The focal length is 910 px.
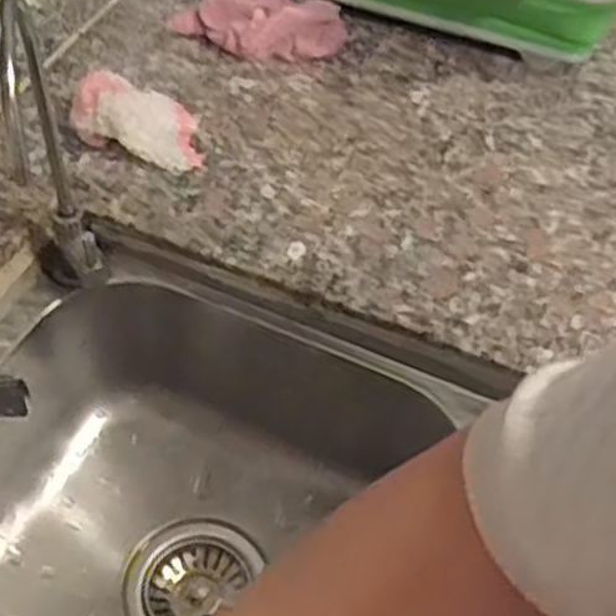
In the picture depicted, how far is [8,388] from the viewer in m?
0.50

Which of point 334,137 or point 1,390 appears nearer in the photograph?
point 1,390

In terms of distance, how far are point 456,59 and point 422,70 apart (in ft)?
0.12

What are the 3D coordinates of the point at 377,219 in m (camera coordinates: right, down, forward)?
(0.053, -0.067, 0.692)

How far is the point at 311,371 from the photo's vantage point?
26.25 inches

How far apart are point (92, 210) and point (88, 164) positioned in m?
0.05

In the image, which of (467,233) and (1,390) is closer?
(1,390)

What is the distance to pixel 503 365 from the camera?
0.61m

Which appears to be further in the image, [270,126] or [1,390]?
[270,126]

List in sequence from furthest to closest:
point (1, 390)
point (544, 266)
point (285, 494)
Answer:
point (285, 494), point (544, 266), point (1, 390)

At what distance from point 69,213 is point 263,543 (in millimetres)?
302

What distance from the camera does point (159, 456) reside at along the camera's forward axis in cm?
75.7

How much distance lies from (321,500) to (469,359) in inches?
7.81

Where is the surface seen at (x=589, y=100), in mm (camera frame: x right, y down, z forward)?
(245, -181, 804)

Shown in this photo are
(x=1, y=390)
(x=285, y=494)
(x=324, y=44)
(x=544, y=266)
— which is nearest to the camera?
(x=1, y=390)

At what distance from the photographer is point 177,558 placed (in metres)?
0.72

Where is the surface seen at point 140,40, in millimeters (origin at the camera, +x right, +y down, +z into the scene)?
(-155, -247, 837)

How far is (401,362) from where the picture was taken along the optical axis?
637mm

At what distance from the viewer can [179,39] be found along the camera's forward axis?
821 millimetres

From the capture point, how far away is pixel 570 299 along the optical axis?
64.9 centimetres

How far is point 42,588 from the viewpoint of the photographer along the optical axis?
0.68 metres

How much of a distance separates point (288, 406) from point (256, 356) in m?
0.05

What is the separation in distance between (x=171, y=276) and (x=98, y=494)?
0.642 feet
